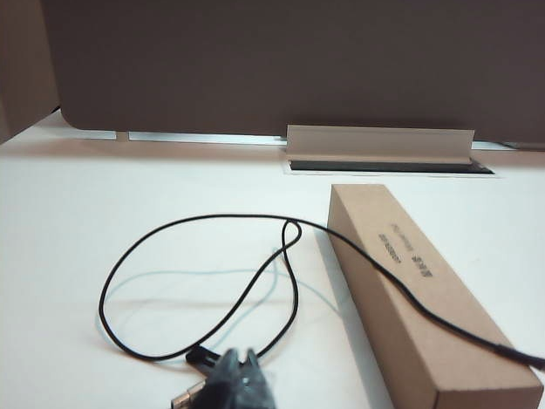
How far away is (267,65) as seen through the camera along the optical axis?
0.710 m

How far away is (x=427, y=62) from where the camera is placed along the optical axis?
2.364 feet

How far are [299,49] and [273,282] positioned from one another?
1.511 feet

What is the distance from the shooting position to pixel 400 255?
0.340 metres

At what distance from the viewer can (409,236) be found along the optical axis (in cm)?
36.9

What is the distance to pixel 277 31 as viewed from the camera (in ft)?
2.232

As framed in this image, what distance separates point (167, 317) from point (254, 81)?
1.623 feet

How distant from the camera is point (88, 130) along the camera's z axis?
821 millimetres

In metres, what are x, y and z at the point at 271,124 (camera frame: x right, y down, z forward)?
(-0.002, -0.156, 0.769)

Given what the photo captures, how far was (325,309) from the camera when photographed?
373 millimetres

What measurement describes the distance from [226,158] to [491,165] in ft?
1.661

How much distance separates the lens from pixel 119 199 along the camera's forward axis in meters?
0.557

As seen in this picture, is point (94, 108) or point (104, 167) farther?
point (94, 108)

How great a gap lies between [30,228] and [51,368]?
23.5cm

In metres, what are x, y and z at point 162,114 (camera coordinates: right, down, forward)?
(-0.206, -0.169, 0.749)

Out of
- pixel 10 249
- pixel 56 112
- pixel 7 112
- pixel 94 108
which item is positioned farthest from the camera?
pixel 7 112

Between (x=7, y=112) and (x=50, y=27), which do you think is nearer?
(x=50, y=27)

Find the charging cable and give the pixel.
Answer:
(246,294)
